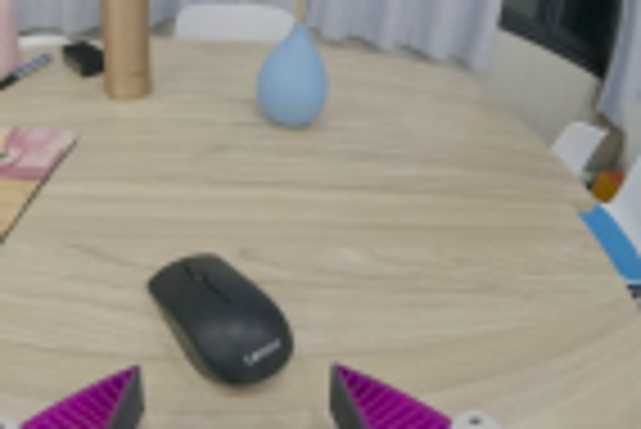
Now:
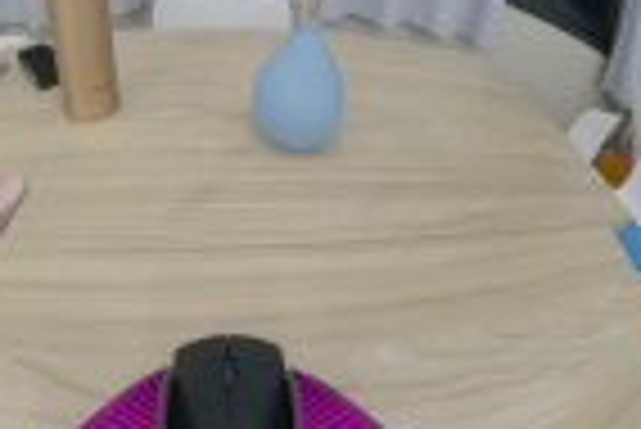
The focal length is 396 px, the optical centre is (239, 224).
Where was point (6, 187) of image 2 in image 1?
[60, 138]
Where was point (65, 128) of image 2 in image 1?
[106, 103]
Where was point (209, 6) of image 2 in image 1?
[225, 24]
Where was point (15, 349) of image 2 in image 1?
[67, 236]
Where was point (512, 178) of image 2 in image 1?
[474, 159]
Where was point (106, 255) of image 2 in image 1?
[141, 181]
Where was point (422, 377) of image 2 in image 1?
[378, 272]
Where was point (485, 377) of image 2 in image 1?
[434, 282]
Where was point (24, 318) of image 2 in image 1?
[76, 217]
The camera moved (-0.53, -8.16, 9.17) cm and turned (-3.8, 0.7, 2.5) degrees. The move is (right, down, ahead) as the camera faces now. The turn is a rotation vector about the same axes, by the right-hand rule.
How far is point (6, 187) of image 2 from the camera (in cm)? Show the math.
In image 1: (60, 138)
Lens distortion: too large to triangulate
Depth by eye ~ 30.6 cm
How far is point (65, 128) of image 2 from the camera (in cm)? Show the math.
In image 1: (106, 103)
Lens distortion: too large to triangulate
Depth by eye ~ 38.0 cm
